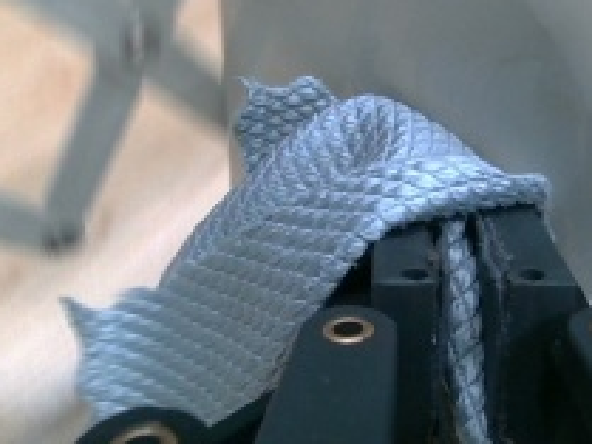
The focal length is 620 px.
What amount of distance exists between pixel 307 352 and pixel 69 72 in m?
0.292

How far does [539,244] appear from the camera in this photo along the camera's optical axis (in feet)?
0.263

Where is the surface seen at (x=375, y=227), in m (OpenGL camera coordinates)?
(0.012, -0.001, -0.087)

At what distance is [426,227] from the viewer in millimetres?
90

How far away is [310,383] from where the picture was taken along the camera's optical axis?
0.062m

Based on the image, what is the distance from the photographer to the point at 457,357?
0.080 metres

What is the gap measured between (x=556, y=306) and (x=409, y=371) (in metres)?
0.020

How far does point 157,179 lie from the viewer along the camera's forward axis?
28.7cm

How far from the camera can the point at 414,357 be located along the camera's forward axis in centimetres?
7.5

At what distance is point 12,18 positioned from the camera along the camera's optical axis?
0.332 meters

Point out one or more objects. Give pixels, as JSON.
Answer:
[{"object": "cloth", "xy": [310, 210]}]

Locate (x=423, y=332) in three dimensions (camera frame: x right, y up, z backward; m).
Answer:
(0.016, -0.014, -0.075)

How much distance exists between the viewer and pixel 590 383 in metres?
0.059
